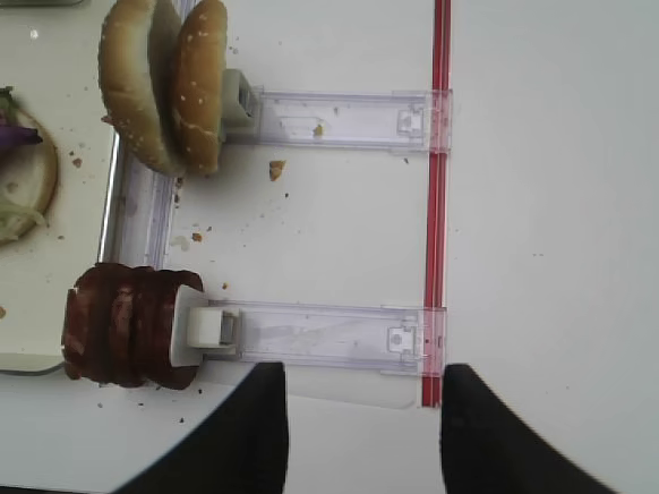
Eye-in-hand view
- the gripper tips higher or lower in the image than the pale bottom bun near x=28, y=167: Lower.
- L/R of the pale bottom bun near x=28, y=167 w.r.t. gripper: Left.
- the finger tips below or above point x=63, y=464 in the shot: Above.
